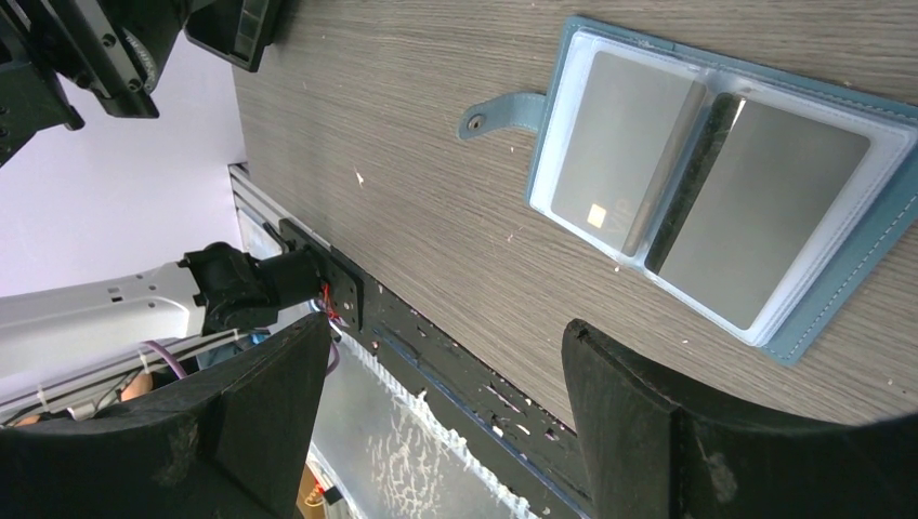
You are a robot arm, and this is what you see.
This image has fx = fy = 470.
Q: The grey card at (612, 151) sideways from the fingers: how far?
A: right by 0.078 m
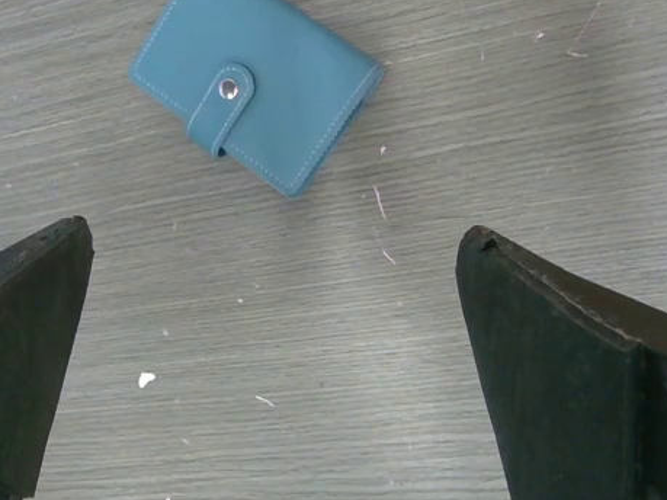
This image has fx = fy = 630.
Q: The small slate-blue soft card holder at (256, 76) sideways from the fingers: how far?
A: left by 0.009 m
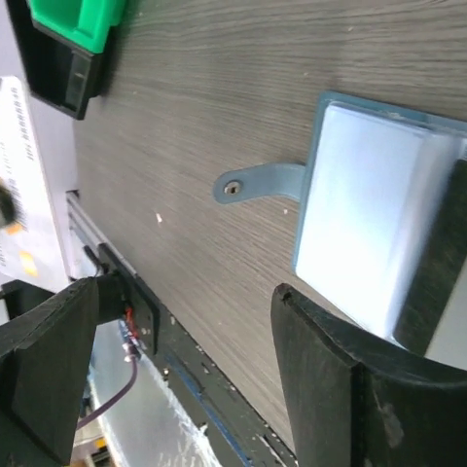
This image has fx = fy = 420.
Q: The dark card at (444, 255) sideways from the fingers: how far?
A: right by 0.100 m
